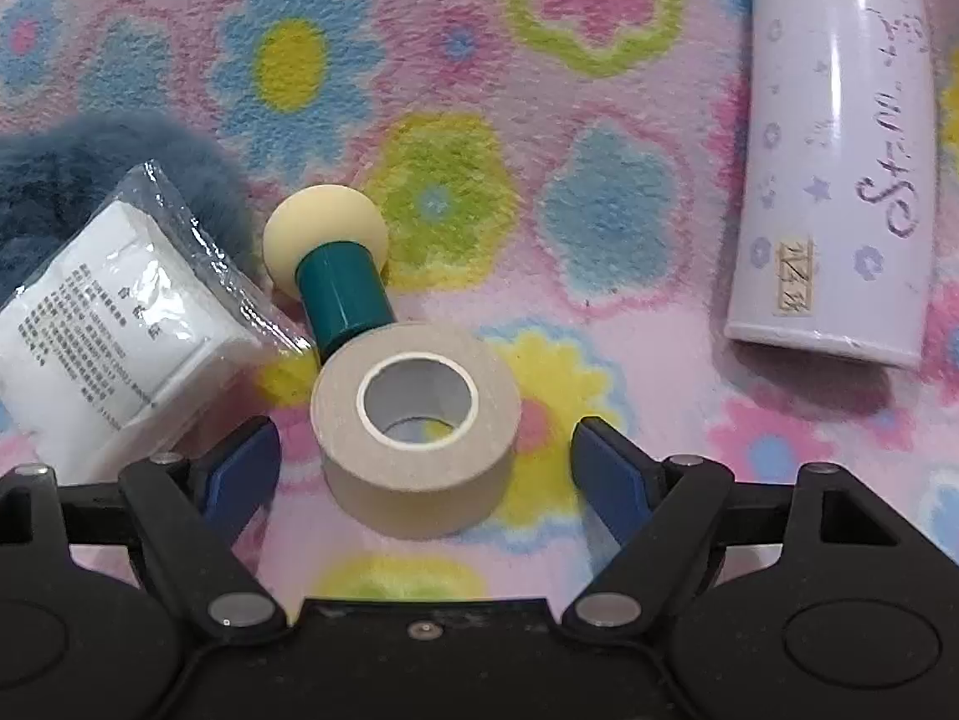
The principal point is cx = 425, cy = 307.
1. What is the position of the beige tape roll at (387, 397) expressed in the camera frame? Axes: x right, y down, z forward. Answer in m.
(-0.010, 0.027, 0.145)
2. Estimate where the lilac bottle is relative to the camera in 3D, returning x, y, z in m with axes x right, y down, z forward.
(0.101, -0.004, 0.134)
